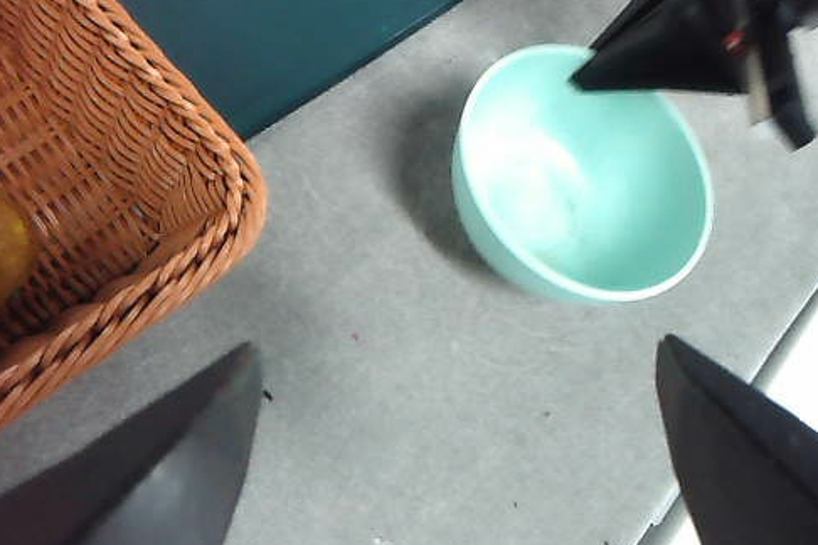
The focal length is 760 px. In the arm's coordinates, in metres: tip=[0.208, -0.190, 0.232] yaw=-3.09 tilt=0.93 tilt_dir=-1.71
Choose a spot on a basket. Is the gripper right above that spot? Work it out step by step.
Basket: pixel (98, 177)
Spot straight below the gripper: (333, 532)
Offset right in the image ≈ -0.113 m
Offset up in the image ≈ 0.132 m
Image right, in the arm's axes = (cos(yaw), sin(yaw)) = (cos(-3.09), sin(-3.09)) = (-0.999, -0.052)
Image up, in the arm's axes = (-sin(yaw), cos(yaw)) = (0.052, -0.999)
Move = offset right * image right + offset up * image up = -0.113 * (-0.999, -0.052) + 0.132 * (0.052, -0.999) = (0.120, -0.126) m
Target = tip + move = (0.208, -0.190) + (0.120, -0.126) = (0.328, -0.316) m
Distance to move = sqrt(0.120^2 + (-0.126)^2) = 0.174 m
Lined up (within 0.02 m)? 0.174 >= 0.02, so no
